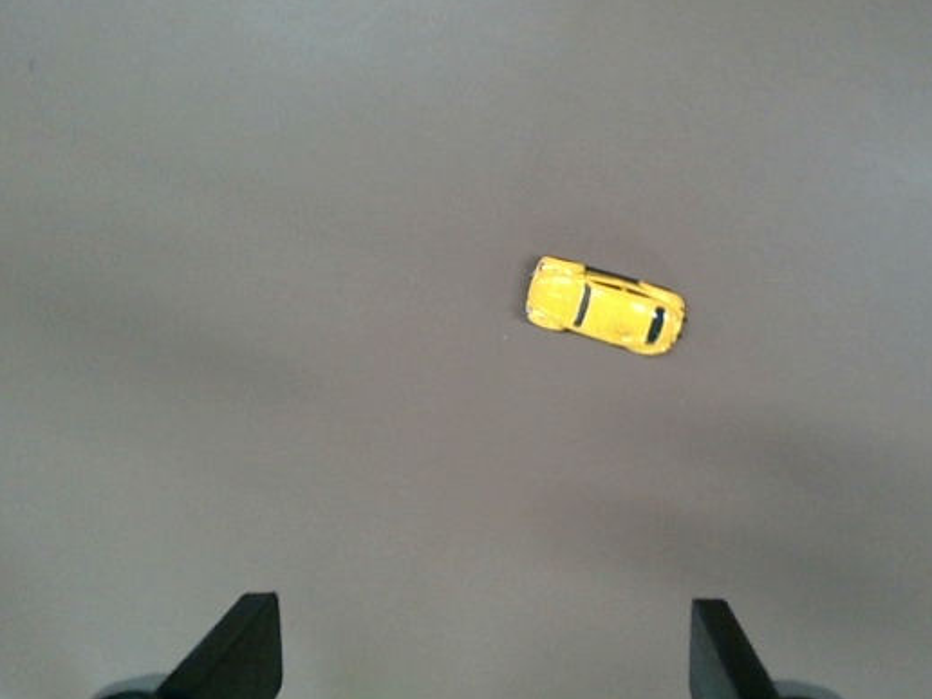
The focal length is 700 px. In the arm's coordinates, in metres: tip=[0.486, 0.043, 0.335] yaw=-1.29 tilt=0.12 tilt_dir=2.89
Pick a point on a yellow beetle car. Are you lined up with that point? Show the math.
Yellow beetle car: at (575, 297)
Going straight down, the gripper lands at: (546, 337)
Offset right in the image ≈ 0.020 m
Offset up in the image ≈ 0.034 m
Image right, in the arm's axes = (cos(yaw), sin(yaw)) = (cos(-1.29), sin(-1.29)) = (0.277, -0.961)
Image up, in the arm's axes = (-sin(yaw), cos(yaw)) = (0.961, 0.277)
Move = offset right × image right + offset up × image up = 0.020 × (0.277, -0.961) + 0.034 × (0.961, 0.277) = (0.038, -0.010) m
Target = tip + move = (0.486, 0.043) + (0.038, -0.010) = (0.524, 0.033) m
Distance to move = √(0.038² + (-0.010)²) = 0.039 m
Lined up (within 0.02 m)? 0.039 ≥ 0.02, so no
